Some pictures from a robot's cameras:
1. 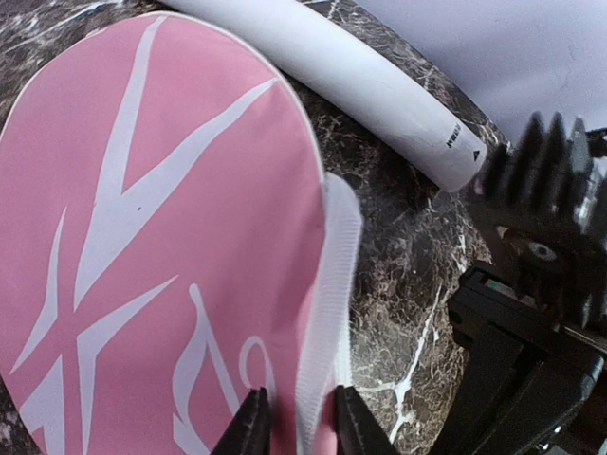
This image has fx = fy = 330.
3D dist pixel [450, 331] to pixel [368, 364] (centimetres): 9.4
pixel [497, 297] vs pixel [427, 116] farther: pixel [427, 116]
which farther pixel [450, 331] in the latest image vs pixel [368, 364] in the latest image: pixel [450, 331] in the latest image
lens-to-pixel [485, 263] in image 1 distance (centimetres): 12.8
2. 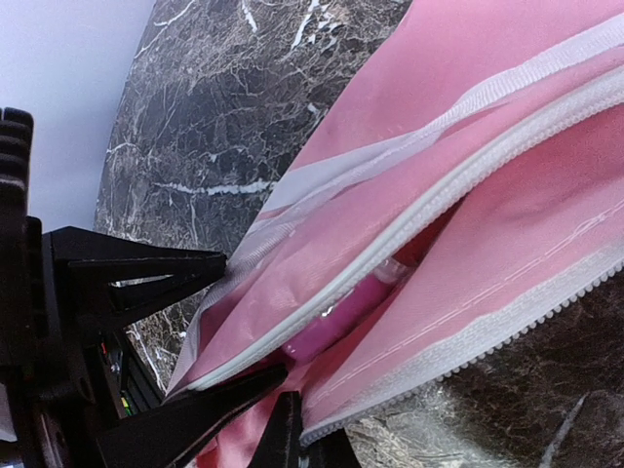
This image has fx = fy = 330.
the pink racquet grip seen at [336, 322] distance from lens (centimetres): 10.8
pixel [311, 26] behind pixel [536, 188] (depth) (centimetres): 9.7
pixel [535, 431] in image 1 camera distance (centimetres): 6.8
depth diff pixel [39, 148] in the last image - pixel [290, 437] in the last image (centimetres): 34.6
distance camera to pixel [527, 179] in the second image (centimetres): 8.1
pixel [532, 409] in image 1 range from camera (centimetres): 7.3
